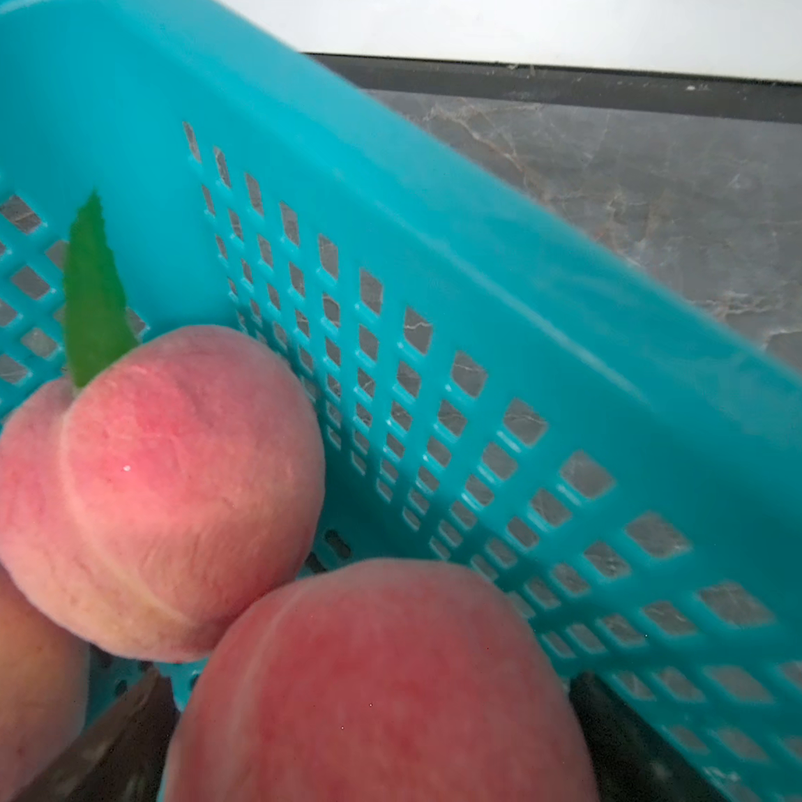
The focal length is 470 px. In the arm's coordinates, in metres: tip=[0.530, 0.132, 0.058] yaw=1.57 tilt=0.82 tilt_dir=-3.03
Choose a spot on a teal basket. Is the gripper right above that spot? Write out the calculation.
Teal basket: pixel (656, 401)
Where the gripper would land: (391, 621)
Error right in the image ≈ 0.038 m
Error up in the image ≈ 0.031 m
Image right, in the arm's axes = (cos(yaw), sin(yaw)) = (cos(1.57), sin(1.57)) = (0.001, 1.000)
Image up, in the arm's axes = (-sin(yaw), cos(yaw)) = (-1.000, 0.001)
Move = error right · image right + error up · image up = 0.038 · (0.001, 1.000) + 0.031 · (-1.000, 0.001) = (-0.031, 0.038) m
Target = tip + move = (0.530, 0.132) + (-0.031, 0.038) = (0.499, 0.170) m
Length of the move = √((-0.031)² + 0.038²) = 0.049 m
Lined up (within 0.02 m)? 0.049 ≥ 0.02, so no
